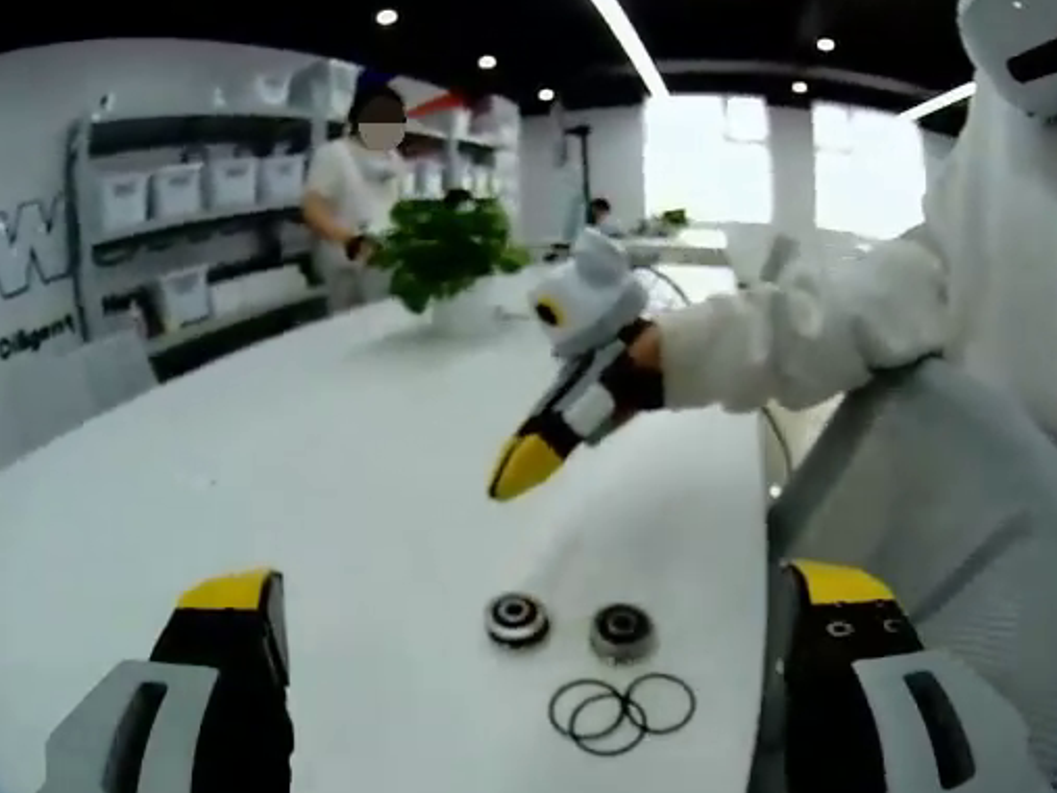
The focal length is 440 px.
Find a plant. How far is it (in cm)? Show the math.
Position in the image: (440, 247)
Endpoints: (384, 268), (504, 216)
Apparent span = √((504 - 384)² + (268 - 216)²) = 131 px
Physical span ≈ 27.8 cm
Distance = focal length · physical span / apparent span = 440 · 27.8 / 131 = 93.4 cm
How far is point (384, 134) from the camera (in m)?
1.554
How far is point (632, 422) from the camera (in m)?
0.542
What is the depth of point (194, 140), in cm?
172.2
